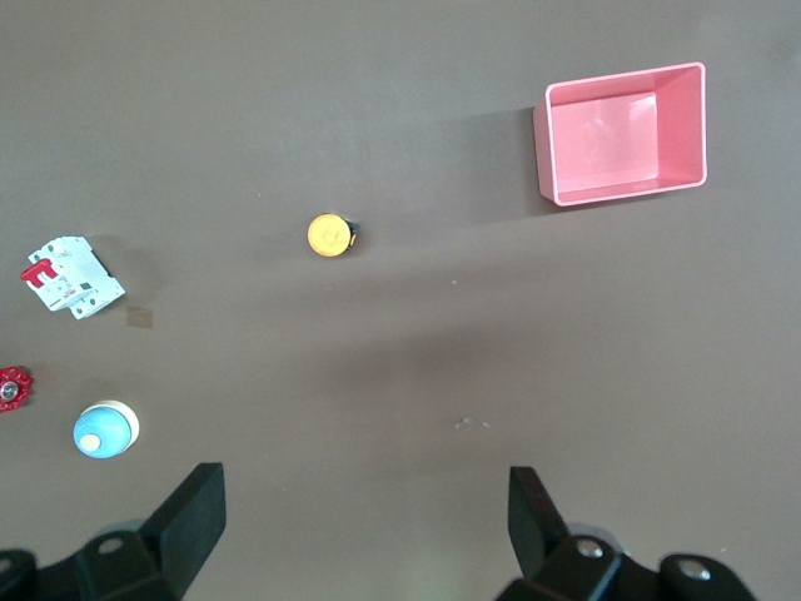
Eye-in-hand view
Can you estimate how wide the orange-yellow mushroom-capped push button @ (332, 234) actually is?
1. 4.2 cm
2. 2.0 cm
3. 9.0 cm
1. 4.2 cm
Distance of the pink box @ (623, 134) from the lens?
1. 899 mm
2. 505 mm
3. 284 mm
2. 505 mm
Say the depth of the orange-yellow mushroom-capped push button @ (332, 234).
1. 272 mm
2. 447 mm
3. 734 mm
2. 447 mm
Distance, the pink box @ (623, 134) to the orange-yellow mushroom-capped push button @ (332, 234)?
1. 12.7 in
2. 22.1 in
1. 12.7 in
